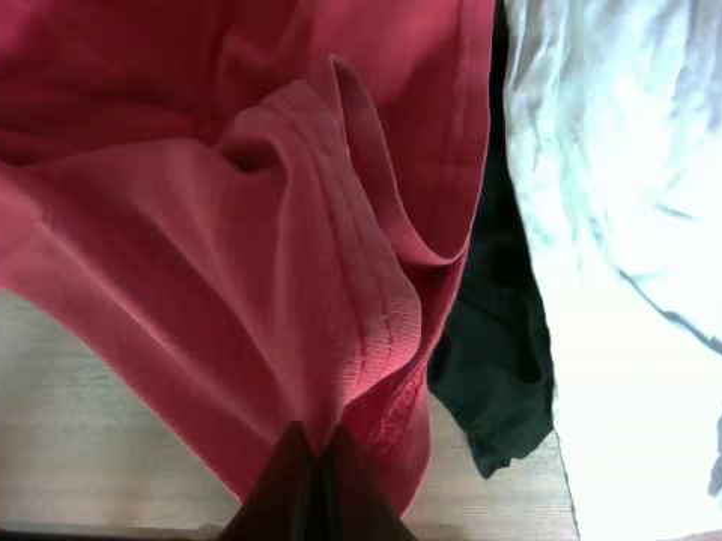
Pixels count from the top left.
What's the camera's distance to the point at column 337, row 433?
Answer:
8.5 cm.
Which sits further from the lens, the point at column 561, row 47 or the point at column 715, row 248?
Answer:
The point at column 715, row 248.
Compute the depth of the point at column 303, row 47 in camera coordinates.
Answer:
21.0 cm.
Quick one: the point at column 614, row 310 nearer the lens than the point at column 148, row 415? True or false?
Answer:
True.
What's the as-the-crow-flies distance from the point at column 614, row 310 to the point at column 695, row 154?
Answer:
8.0 cm.
